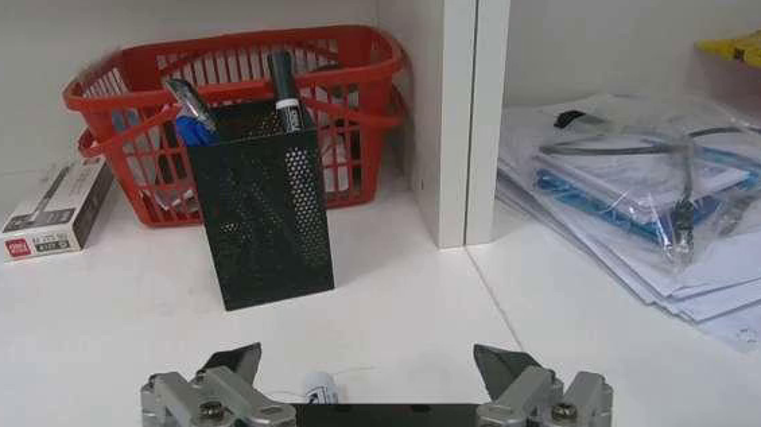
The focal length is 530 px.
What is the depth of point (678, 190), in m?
0.342
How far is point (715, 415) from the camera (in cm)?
24.1
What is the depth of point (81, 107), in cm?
35.0
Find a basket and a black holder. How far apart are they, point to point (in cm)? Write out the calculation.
Basket: pixel (152, 182), depth: about 39.8 cm
Black holder: pixel (260, 186), depth: about 29.5 cm
Gap in the image plane: about 9.9 cm
Depth gap = 39.8 - 29.5 = 10.3 cm
Distance = sqrt(gap in the image plane^2 + depth gap^2) = sqrt(9.9^2 + 10.3^2) = 14.3 cm
